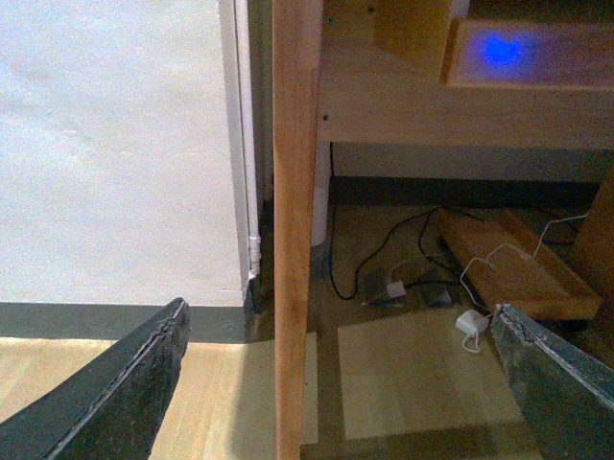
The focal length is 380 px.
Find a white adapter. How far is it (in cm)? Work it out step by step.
Pixel: (472, 323)
Endpoints: (464, 333), (479, 313)
Span in the image = √((479 − 464)² + (333 − 313)²) = 25 px
True span ≈ 6.5 cm
Depth = focal length × true span / span in the image = 380 × 6.5 / 25 = 98.8 cm
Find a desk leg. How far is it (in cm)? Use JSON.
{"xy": [297, 18], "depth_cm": 26.7}
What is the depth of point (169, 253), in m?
0.79
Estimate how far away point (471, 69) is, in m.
0.27
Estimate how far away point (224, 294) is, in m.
0.85
